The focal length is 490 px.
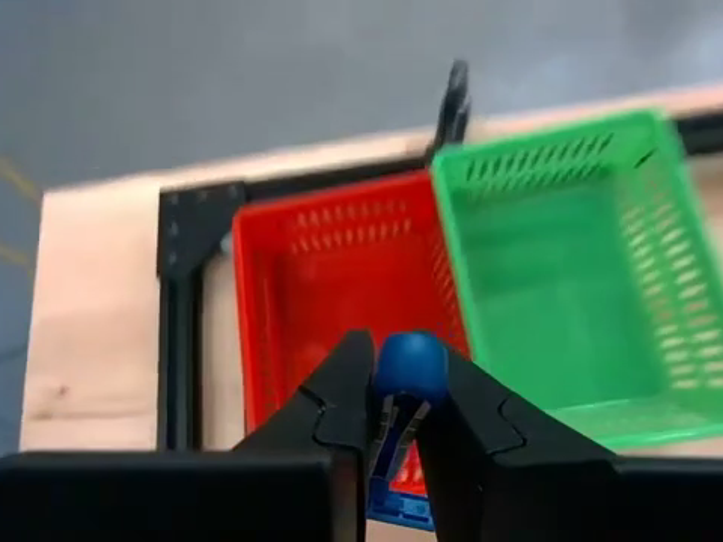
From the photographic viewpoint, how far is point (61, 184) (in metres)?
1.403

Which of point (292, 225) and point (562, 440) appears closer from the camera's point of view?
point (562, 440)

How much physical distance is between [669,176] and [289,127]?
1187 millimetres

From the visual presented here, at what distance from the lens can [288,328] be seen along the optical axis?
0.964ft

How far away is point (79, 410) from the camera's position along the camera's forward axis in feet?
1.016

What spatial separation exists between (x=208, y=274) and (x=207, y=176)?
67mm

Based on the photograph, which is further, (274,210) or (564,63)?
(564,63)

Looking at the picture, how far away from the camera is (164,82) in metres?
1.432

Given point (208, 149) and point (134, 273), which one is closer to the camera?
point (134, 273)

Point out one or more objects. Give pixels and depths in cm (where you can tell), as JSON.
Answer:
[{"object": "red mesh bin", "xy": [339, 301]}, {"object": "blue razor", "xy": [411, 363], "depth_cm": 8.0}]

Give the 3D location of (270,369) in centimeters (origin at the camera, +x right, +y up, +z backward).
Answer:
(-5.0, -5.4, -26.4)

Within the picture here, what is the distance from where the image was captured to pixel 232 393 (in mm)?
295

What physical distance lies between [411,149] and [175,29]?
57.75 inches

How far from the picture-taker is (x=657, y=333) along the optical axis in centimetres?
26.1

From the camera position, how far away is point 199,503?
0.035m

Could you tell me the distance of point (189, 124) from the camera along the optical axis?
138.0 cm

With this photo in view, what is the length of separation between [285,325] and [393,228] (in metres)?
0.088

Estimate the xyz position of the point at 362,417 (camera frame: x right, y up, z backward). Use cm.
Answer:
(0.0, -2.0, -6.8)
